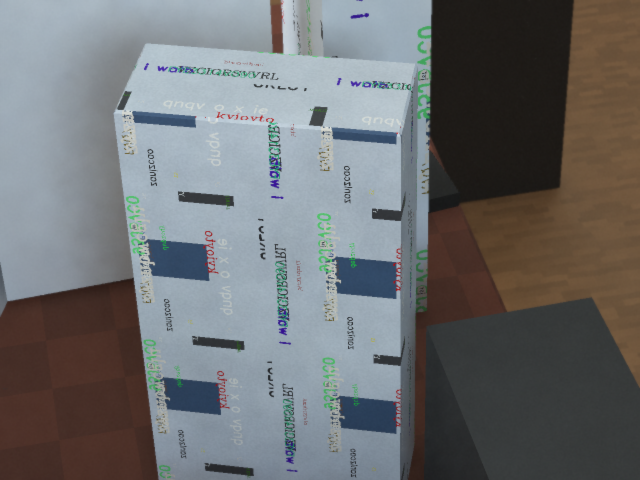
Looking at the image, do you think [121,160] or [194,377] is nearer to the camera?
[121,160]

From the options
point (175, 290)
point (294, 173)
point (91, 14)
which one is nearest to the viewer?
point (294, 173)

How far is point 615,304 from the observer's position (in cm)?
210.3

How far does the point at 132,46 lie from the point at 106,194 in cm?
6.7

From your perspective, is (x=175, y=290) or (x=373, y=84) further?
(x=175, y=290)

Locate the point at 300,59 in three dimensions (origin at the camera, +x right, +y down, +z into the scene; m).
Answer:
(-0.006, -0.055, 0.540)

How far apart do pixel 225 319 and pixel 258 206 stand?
0.05 m

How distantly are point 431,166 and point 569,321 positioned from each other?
0.20m

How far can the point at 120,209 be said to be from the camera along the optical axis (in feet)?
2.27

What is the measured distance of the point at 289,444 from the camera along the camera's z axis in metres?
0.60

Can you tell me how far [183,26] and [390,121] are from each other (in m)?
0.16

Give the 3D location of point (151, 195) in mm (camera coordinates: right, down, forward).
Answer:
(-51, -14, 540)

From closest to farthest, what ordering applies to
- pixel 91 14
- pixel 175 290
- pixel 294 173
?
pixel 294 173 < pixel 175 290 < pixel 91 14

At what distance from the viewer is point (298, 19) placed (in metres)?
0.66

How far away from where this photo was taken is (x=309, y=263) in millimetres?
546

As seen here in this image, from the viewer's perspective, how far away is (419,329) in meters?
0.69

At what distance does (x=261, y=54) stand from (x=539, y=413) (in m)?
0.14

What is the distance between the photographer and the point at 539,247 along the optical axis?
2188 millimetres

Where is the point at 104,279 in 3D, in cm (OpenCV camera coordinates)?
(-8.6, 1.6, 71.2)

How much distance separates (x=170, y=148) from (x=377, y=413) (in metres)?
0.12

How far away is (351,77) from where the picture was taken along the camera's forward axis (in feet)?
1.75

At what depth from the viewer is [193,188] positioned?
535 mm
